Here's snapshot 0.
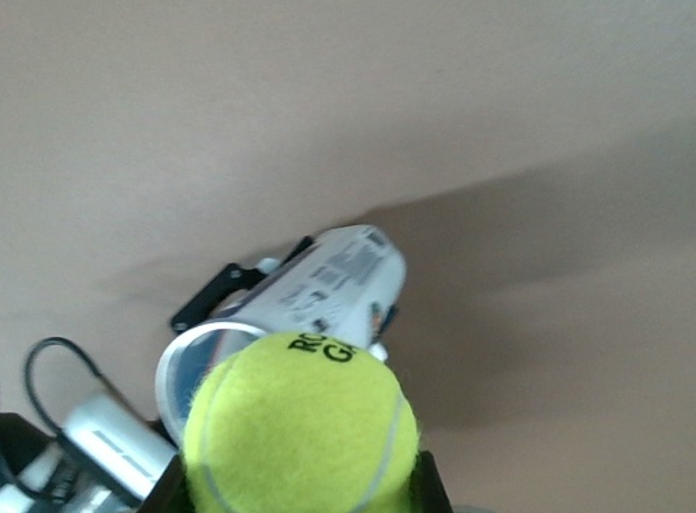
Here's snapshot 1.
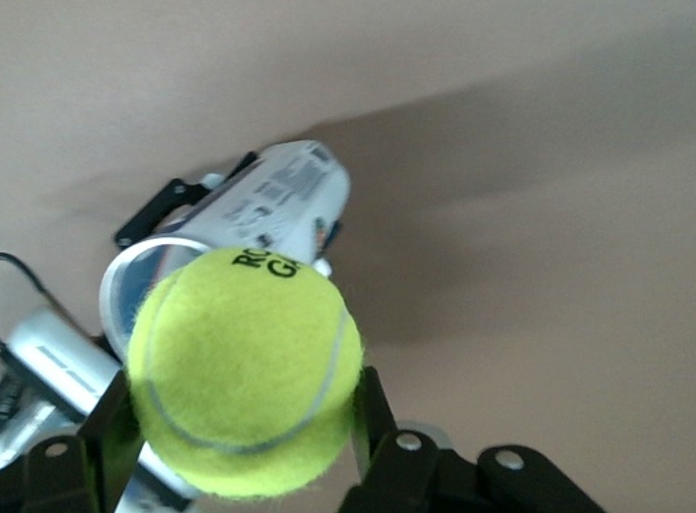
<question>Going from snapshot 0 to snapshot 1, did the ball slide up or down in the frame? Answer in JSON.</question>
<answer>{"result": "up"}</answer>
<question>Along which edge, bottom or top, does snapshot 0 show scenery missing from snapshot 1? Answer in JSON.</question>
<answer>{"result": "top"}</answer>
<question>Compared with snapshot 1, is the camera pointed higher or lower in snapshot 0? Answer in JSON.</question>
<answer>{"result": "higher"}</answer>
